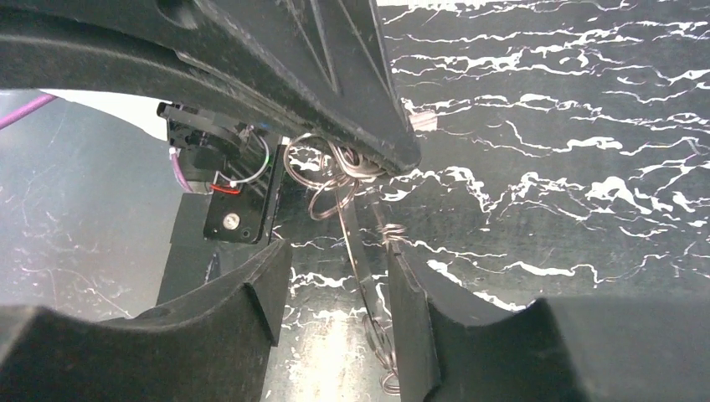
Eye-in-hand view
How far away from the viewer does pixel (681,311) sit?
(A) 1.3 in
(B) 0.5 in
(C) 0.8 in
A
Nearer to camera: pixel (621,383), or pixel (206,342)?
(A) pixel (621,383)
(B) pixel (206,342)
A
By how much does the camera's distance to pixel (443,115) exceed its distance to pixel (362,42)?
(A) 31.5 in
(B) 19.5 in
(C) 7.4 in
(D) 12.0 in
D
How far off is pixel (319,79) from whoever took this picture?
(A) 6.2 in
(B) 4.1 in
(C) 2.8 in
B
